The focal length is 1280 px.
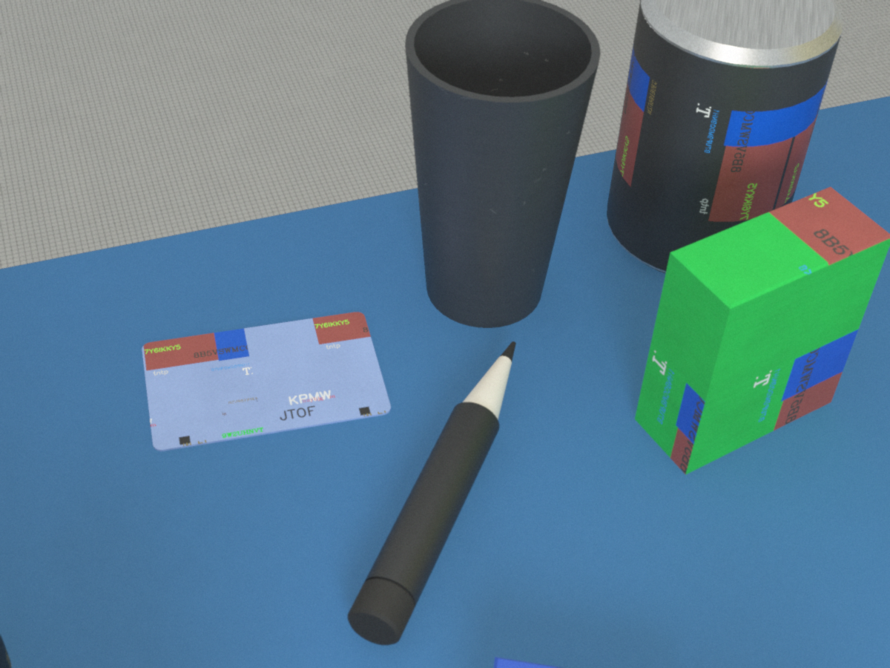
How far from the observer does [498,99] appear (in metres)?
0.413

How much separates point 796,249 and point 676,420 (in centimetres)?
7.3

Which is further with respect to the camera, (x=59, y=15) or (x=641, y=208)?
(x=59, y=15)

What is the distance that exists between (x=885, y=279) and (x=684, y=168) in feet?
0.360

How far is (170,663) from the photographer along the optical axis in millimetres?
392

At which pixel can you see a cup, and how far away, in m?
[495, 147], 0.427 m

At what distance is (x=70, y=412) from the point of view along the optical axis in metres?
0.462

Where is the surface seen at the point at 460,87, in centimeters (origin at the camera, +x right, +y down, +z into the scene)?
(0.6, -9.2, 47.6)

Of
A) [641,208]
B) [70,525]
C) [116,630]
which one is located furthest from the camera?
[641,208]

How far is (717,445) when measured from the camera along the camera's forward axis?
449 mm

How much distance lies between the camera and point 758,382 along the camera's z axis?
0.435 metres

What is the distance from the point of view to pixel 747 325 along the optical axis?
0.405 metres

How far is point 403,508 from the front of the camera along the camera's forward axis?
420mm

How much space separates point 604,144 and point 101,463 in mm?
1530

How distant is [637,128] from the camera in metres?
0.491

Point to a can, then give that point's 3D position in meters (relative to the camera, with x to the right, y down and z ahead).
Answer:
(716,116), at (0.098, -0.079, 0.462)

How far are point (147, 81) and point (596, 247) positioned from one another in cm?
156.8

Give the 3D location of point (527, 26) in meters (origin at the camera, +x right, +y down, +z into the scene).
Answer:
(0.030, -0.111, 0.461)

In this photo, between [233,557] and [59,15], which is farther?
[59,15]
